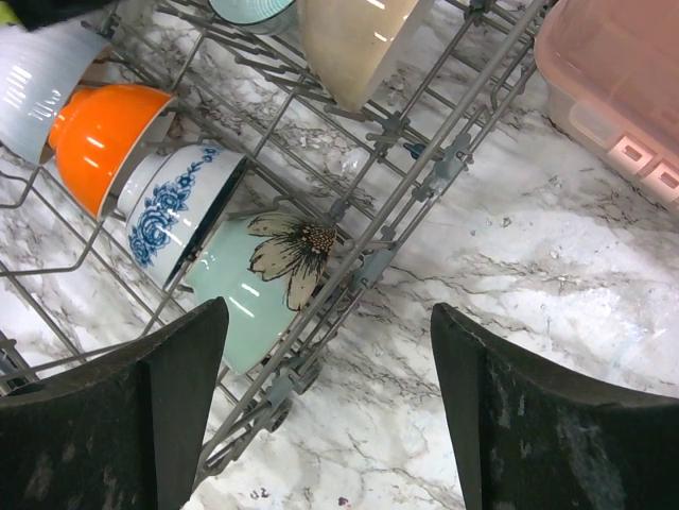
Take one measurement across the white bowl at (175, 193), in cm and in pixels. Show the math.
Physical size ≈ 9.0 cm
Opposite edges: (132, 254), (212, 147)
Size in pixels = sqrt((212 - 132)^2 + (254 - 147)^2) = 134 px
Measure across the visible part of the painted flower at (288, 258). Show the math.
Physical size ≈ 4.1 cm
Opposite edges: (257, 246), (321, 272)
Size in pixels = sqrt((321 - 257)^2 + (272 - 246)^2) = 69 px
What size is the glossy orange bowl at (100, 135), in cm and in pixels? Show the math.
Physical size ≈ 9.4 cm
Opposite edges: (68, 187), (139, 85)
Size in pixels = sqrt((139 - 68)^2 + (187 - 85)^2) = 124 px
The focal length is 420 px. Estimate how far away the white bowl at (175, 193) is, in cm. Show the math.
Depth = focal length * physical size / size in pixels = 420 * 9.0 / 134 = 28.2 cm
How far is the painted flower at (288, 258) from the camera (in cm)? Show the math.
Depth = focal length * physical size / size in pixels = 420 * 4.1 / 69 = 25.0 cm
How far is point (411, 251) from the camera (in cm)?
34.1
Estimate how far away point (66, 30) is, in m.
0.31
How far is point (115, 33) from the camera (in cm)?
44.0
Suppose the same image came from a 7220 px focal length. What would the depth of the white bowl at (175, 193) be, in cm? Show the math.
Depth = focal length * physical size / size in pixels = 7220 * 9.0 / 134 = 484.9 cm
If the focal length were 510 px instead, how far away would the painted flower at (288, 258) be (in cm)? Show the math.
Depth = focal length * physical size / size in pixels = 510 * 4.1 / 69 = 30.3 cm
